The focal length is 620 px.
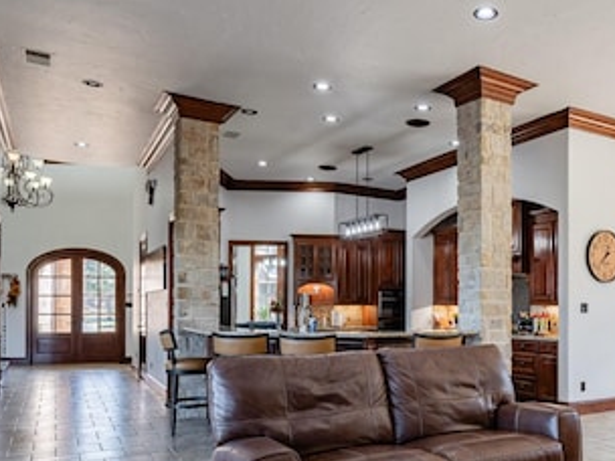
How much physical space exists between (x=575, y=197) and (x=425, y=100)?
188cm

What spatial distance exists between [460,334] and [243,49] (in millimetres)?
3027

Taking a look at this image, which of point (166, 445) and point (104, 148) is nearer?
point (166, 445)

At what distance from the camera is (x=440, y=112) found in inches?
263

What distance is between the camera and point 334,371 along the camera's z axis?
11.2 ft

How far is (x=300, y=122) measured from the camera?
292 inches

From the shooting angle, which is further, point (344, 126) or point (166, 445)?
point (344, 126)

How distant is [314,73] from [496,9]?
1.97 m

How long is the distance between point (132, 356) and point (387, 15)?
9293 mm

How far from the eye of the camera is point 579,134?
6.31m

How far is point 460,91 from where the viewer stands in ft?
18.8

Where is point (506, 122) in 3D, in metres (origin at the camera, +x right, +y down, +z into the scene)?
(1.88, -1.03, 5.66)

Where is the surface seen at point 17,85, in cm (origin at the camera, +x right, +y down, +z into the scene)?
(-268, -135, 684)

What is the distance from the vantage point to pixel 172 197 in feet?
24.6

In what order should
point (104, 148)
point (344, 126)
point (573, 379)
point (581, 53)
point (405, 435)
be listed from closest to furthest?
point (405, 435)
point (581, 53)
point (573, 379)
point (344, 126)
point (104, 148)

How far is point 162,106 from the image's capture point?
7.00 metres

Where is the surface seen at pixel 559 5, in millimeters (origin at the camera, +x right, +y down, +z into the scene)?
(1754, -1578, 4161)

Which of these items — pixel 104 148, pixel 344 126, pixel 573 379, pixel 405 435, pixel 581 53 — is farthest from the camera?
pixel 104 148

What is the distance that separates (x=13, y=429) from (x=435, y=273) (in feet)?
18.6

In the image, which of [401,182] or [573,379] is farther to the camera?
[401,182]

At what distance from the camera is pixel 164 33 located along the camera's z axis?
519 cm

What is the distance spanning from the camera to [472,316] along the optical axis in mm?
5423

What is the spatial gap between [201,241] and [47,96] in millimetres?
2141
